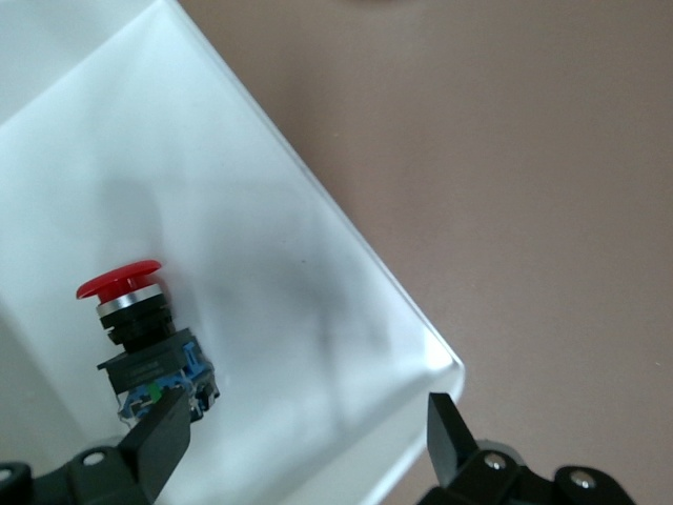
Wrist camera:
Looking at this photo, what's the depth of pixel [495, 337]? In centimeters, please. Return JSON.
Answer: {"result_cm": 34}
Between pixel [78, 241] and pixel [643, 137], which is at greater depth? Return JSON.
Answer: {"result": "pixel [643, 137]"}
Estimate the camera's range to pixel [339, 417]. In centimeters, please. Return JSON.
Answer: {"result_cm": 21}
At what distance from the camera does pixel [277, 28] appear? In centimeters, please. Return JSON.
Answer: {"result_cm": 35}
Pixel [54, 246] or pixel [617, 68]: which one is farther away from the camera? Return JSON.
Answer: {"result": "pixel [617, 68]"}
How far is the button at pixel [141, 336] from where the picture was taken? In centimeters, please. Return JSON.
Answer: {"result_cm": 20}
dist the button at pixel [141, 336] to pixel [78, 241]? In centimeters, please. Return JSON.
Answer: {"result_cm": 6}
